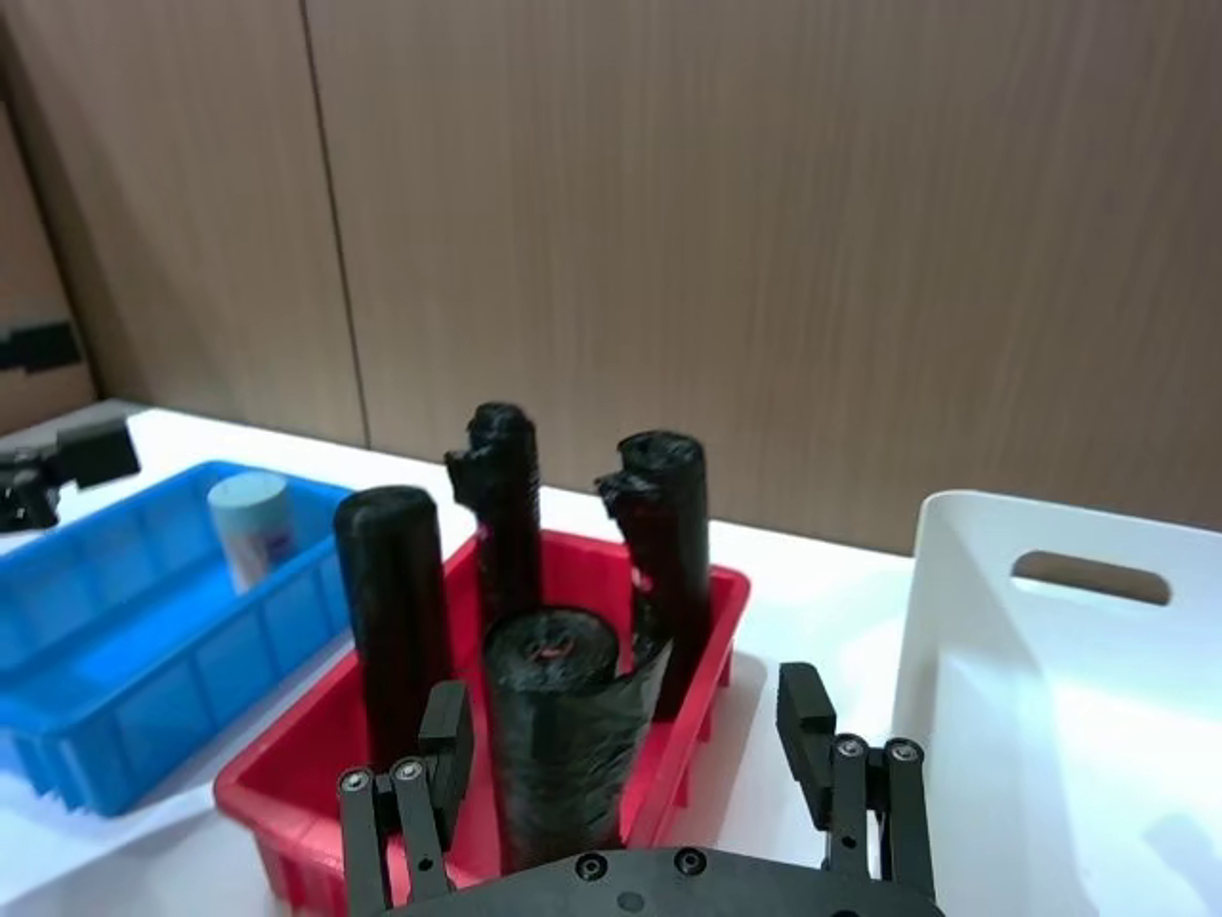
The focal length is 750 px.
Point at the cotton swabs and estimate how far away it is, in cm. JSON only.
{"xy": [252, 530], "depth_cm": 49.3}
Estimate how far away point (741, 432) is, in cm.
60.3
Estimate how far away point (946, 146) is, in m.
0.47
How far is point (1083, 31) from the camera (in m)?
0.42
